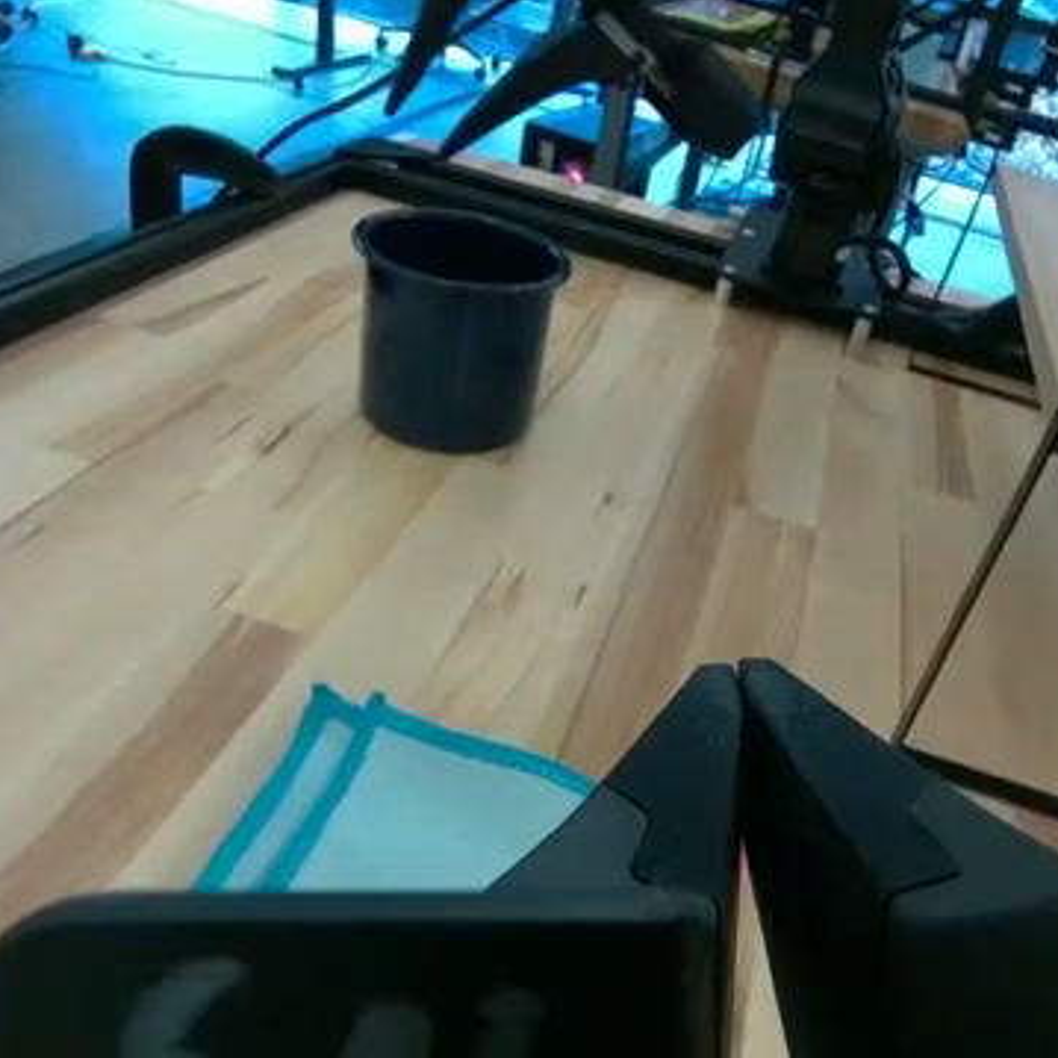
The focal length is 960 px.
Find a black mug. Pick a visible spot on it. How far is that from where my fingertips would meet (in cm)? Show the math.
Where the fingertips would meet: pixel (731, 705), depth ≈ 11.0 cm
Black mug: pixel (461, 328), depth ≈ 42.7 cm
Forward = object depth − fingertip depth = 42.7 − 11.0 = 31.7 cm
Right of the fingertips ≈ -9.1 cm
Down from the fingertips ≈ -11.3 cm
Distance = √(forward² + right² + down²) = √(31.7² + (-9.1)² + (-11.3)²) = 34.9 cm
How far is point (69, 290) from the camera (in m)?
0.497
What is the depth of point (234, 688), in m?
0.322
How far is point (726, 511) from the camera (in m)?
0.480
